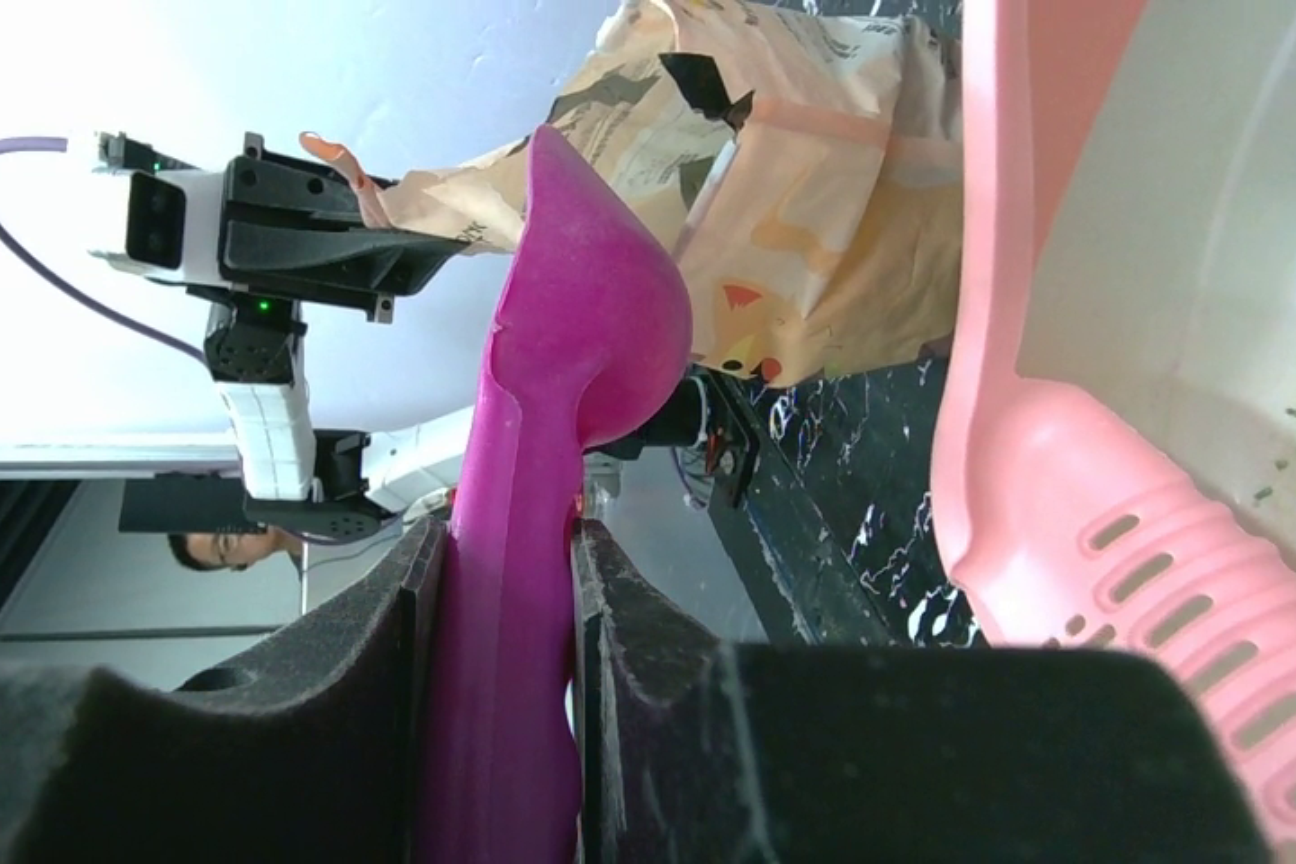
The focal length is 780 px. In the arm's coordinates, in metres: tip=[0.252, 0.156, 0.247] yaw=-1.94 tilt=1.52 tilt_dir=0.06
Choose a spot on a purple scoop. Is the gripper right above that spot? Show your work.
Purple scoop: pixel (589, 346)
Spot straight below the gripper: (1197, 539)
Gap right in the picture ≈ -0.006 m
Gap up in the picture ≈ 0.041 m
Picture right, in the arm's axes = (cos(yaw), sin(yaw)) = (cos(-1.94), sin(-1.94)) = (-0.361, -0.933)
Picture up, in the arm's axes = (-sin(yaw), cos(yaw)) = (0.933, -0.361)
Move = gap right * picture right + gap up * picture up = -0.006 * (-0.361, -0.933) + 0.041 * (0.933, -0.361) = (0.040, -0.009) m
Target = tip + move = (0.252, 0.156) + (0.040, -0.009) = (0.292, 0.147) m
Distance to move = sqrt(0.040^2 + (-0.009)^2) = 0.041 m
Lined up (within 0.02 m)? 0.041 >= 0.02, so no
